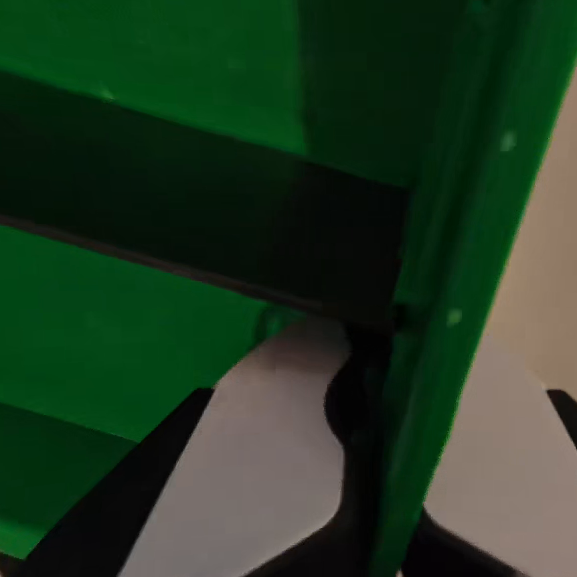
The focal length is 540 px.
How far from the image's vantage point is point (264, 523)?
71 mm

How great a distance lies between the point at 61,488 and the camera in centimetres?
20.1

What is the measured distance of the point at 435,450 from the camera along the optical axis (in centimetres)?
6.8

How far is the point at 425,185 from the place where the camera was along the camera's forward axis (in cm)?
11.1

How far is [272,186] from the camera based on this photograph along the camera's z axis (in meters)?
0.13

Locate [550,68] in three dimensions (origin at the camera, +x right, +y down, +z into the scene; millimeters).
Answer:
(26, -21, 50)

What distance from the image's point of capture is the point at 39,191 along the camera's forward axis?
0.391ft

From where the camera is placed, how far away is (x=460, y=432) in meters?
0.08

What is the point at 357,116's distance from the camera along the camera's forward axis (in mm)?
139

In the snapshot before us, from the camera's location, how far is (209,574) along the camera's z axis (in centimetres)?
6.6
